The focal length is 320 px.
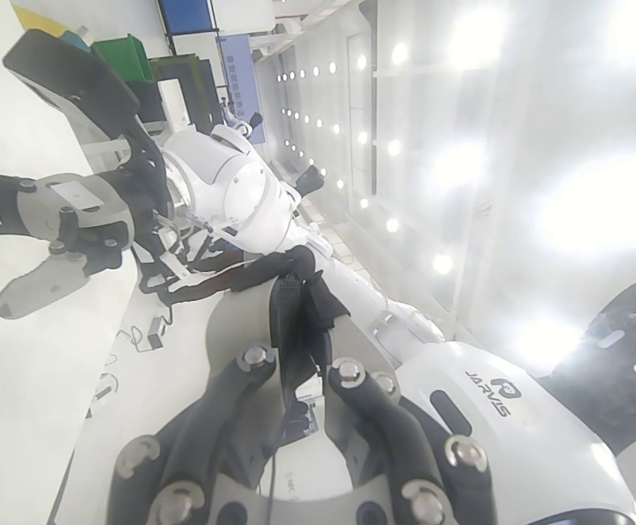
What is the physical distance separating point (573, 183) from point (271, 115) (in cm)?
649.0

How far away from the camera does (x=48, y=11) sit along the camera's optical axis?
217.3 centimetres

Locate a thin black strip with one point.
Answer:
(270,497)

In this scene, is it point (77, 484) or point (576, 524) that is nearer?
point (576, 524)

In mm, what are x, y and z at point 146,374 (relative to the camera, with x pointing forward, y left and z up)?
(2188, 1209, -793)

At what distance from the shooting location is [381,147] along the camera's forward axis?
7.390 m

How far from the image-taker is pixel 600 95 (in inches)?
173.39

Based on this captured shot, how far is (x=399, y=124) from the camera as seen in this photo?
6.896m

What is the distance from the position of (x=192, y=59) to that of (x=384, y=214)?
222.23 inches

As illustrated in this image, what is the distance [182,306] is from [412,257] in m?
5.334

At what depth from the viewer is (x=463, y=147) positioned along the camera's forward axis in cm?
592.5

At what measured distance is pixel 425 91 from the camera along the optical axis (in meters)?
6.294

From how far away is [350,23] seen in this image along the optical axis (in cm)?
726.6

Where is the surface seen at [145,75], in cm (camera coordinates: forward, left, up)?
(212.5, 109.6, 116.2)

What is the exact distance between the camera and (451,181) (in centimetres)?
623.8

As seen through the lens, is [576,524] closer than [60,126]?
Yes

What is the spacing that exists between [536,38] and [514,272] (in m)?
3.375

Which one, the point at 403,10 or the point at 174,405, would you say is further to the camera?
the point at 403,10
